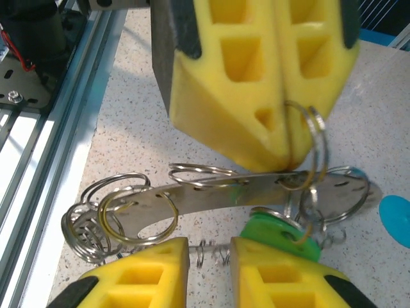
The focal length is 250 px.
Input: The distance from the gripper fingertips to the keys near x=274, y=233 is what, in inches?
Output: 1.0
